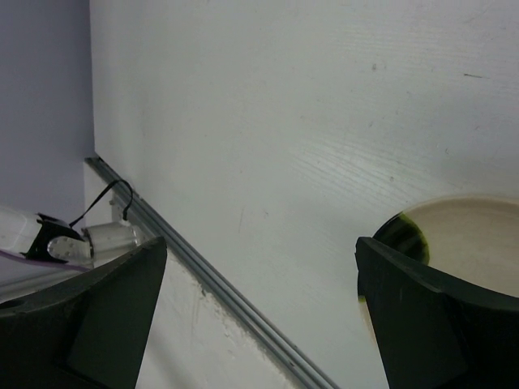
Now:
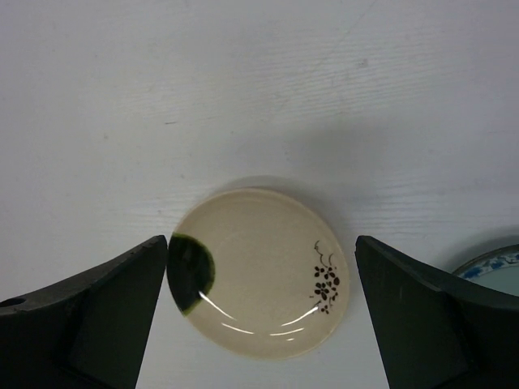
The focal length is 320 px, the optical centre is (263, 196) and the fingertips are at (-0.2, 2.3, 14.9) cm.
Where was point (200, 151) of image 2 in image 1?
[495, 127]
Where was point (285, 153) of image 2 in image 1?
out of view
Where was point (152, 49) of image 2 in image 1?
out of view
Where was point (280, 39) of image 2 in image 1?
out of view
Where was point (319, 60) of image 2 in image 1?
out of view
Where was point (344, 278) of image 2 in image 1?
out of view
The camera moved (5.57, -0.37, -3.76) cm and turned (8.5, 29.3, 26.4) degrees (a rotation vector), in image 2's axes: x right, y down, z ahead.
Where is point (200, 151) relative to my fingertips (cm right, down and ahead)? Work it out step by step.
In image 1: (495, 127)
Lens distortion: small
Corrected for the turn = (495, 127) rotated by (-8.5, -29.3, -26.4) degrees = (269, 138)
Parallax in x = 269 - 200 = 69 px
Pixels from centre = 269 - 263 = 6 px
Depth = (focal length * move right - pixels from centre * move ahead) / parallax = (320 * 5.57 - 6 * (-3.76)) / 69 = (1782.4 - (-22.56)) / 69 = 1804.96 / 69 = 26.2 cm
Right of the camera = (x - centre x) * depth / focal length = (200 - 263) * 26.2 / 320 = -5.2 cm
Down from the camera = (y - centre y) * depth / focal length = (151 - 196) * 26.2 / 320 = -3.7 cm
Offset = (right, down, depth) - fingertips = (-5.2, -3.7, 26.2) - (-0.2, 2.3, 14.9) = (-5.0, -6.0, 11.3) cm
Would the fingertips close on that exact spot? no
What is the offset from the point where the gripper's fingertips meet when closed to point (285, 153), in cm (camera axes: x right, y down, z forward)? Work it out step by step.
In image 1: out of view, so can't triangulate
Depth by eye: about 24.0 cm
Right of the camera = (x - centre x) * depth / focal length = (285 - 263) * 24.0 / 320 = 1.6 cm
Down from the camera = (y - centre y) * depth / focal length = (153 - 196) * 24.0 / 320 = -3.2 cm
Offset = (right, down, depth) - fingertips = (1.6, -3.2, 24.0) - (-0.2, 2.3, 14.9) = (1.8, -5.5, 9.1) cm
Would the fingertips close on that exact spot? no
